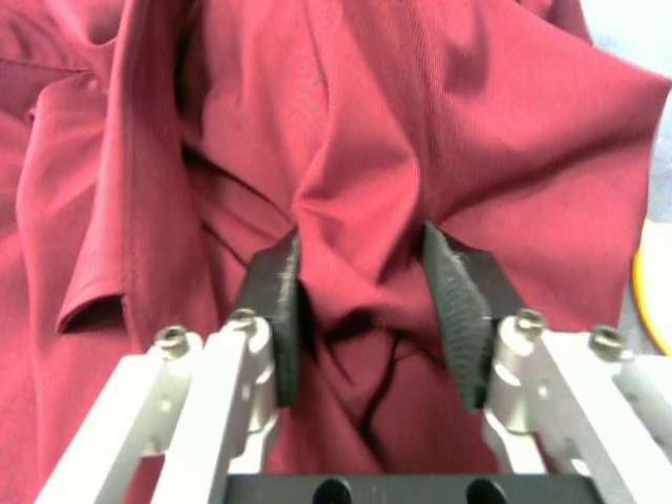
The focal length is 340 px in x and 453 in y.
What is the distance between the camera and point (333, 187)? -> Approx. 126 millimetres.
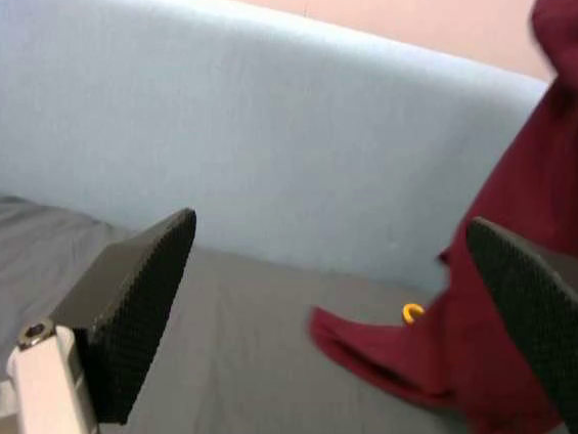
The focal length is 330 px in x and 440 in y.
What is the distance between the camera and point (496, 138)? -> Approx. 654 millimetres.
